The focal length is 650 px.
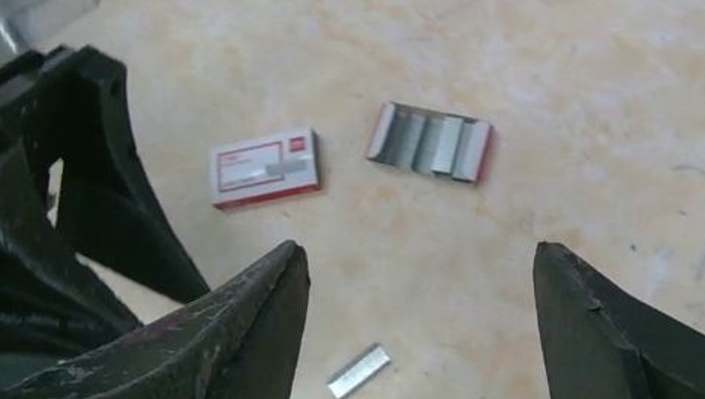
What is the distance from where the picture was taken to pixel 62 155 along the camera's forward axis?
11.17 inches

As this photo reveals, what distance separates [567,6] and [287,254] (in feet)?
1.130

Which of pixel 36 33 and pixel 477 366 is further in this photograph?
pixel 477 366

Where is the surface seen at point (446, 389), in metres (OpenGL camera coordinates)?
(0.052, -0.104, -0.357)

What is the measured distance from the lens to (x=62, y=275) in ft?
0.838

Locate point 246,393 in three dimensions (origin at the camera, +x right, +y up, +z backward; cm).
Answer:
(-1.6, -3.0, -10.4)

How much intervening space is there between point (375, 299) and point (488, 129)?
0.398 feet

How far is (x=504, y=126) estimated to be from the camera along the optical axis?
1.299 ft

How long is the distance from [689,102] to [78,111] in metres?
0.327

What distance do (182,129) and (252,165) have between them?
0.225ft

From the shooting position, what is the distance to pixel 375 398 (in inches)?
14.42

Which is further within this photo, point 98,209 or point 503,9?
point 503,9

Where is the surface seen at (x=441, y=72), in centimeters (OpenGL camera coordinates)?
(5.9, 8.3, -41.9)

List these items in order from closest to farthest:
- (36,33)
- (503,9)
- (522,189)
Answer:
(36,33) → (522,189) → (503,9)

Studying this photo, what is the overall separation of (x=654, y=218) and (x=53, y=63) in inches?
12.12

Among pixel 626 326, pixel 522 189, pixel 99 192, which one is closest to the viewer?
pixel 626 326

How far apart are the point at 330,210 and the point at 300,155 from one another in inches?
1.56

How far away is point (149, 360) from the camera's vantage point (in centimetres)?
8.5

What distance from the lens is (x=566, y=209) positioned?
36.9 centimetres

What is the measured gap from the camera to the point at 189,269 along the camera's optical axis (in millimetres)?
311

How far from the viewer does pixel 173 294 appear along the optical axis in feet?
1.045

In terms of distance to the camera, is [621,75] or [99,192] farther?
[621,75]

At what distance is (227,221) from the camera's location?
1.395 ft
